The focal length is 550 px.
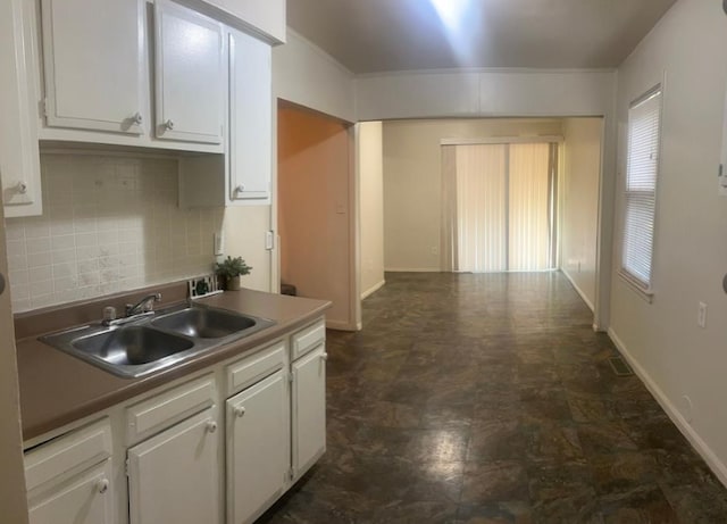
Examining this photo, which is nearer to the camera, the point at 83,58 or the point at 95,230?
the point at 83,58

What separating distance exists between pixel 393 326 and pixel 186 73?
3894 millimetres

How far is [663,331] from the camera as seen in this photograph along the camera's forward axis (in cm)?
354

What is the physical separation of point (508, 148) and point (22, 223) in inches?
314

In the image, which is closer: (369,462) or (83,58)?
(83,58)

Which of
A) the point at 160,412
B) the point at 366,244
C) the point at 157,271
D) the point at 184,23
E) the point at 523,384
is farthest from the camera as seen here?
the point at 366,244

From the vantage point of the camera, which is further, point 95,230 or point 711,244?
point 711,244

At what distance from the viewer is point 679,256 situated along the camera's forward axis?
10.6 feet

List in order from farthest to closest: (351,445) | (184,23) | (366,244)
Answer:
(366,244) > (351,445) > (184,23)

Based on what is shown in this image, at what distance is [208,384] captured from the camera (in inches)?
74.7

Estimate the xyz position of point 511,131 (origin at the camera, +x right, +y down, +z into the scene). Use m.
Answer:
(2.40, -2.11, 8.86)

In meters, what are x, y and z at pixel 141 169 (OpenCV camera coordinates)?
(-0.99, -0.41, 2.45)

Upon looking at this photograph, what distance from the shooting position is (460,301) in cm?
677

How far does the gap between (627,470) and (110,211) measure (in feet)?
8.92

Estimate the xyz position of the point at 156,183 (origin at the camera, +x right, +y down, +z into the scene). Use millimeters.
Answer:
(-956, -361, 2525)

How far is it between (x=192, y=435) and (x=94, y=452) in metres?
0.38

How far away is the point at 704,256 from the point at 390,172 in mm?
6640

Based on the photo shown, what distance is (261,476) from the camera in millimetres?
2195

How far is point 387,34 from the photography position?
12.5 ft

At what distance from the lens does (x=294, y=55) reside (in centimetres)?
377

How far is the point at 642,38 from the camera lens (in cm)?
400

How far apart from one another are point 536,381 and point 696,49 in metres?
2.34

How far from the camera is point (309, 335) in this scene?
2.51m
